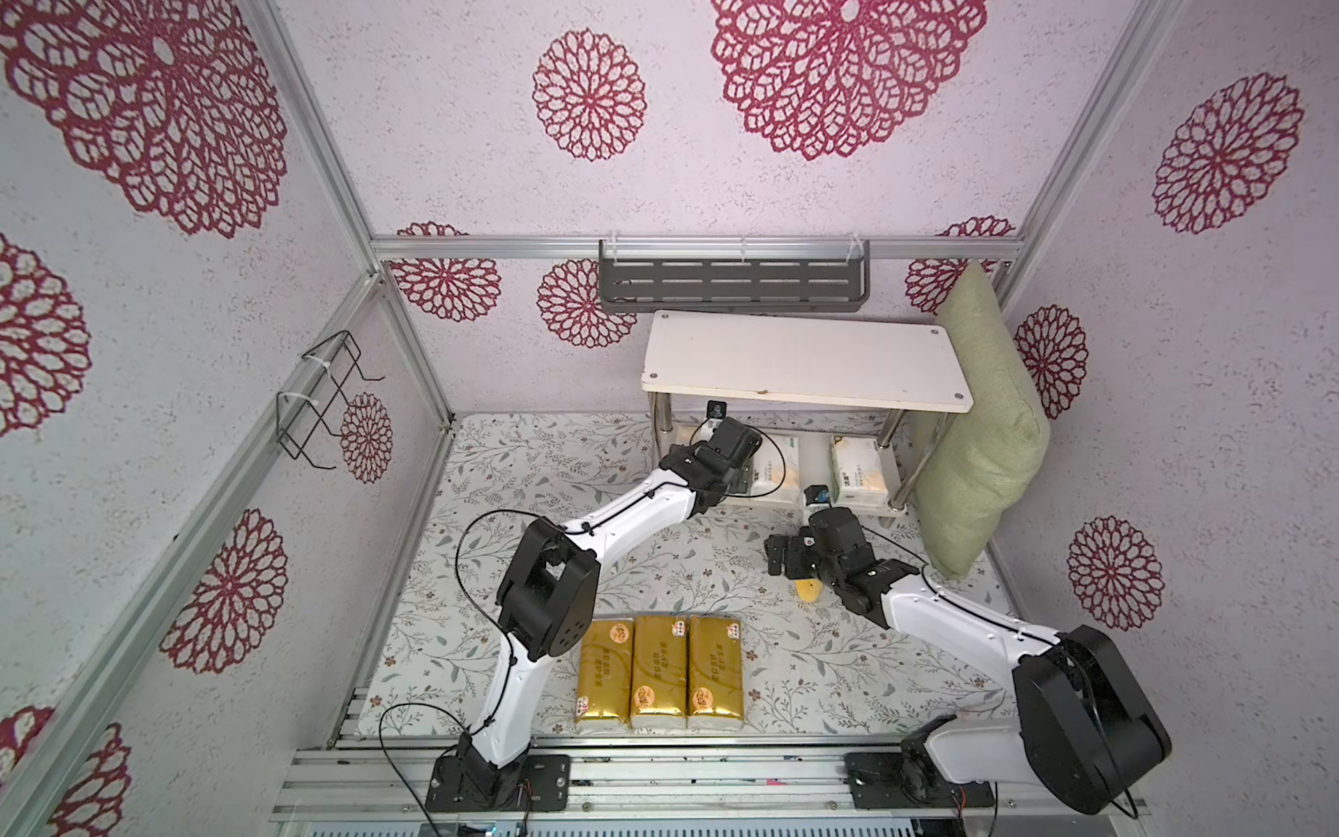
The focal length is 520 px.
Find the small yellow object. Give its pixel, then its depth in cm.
(809, 591), 92.9 cm
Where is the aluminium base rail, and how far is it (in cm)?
(707, 768), 78.5 cm
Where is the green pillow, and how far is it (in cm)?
(978, 460), 77.5 cm
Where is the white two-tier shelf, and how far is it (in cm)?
(859, 363), 83.8 cm
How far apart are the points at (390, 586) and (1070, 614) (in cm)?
122.4
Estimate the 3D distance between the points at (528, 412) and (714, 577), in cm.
61.4
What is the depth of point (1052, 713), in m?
0.429
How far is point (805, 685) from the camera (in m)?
0.848
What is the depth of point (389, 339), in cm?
105.9
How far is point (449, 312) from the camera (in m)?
1.072
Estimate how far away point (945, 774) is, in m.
0.630
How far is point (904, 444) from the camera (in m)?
1.194
